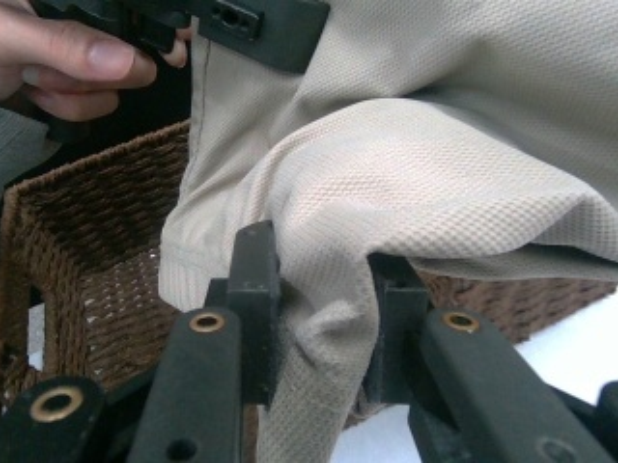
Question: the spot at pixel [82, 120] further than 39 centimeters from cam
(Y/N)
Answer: N.

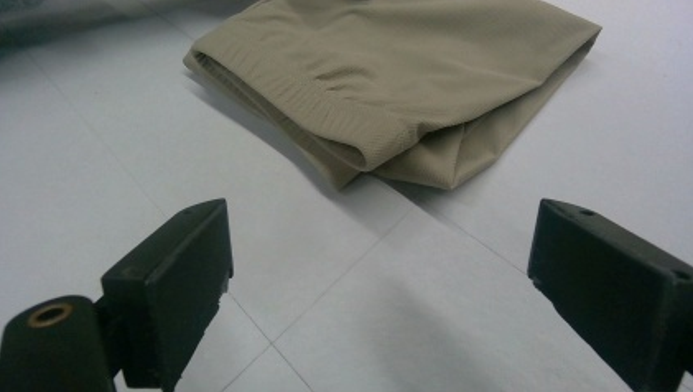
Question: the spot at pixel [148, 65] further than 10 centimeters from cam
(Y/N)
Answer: Y.

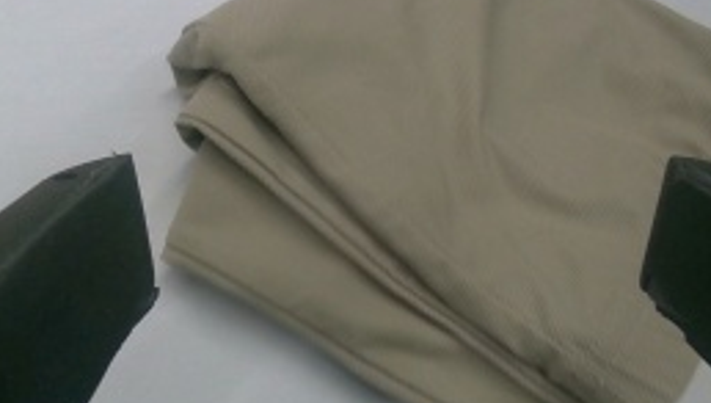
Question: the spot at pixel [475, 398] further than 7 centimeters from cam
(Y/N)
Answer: Y.

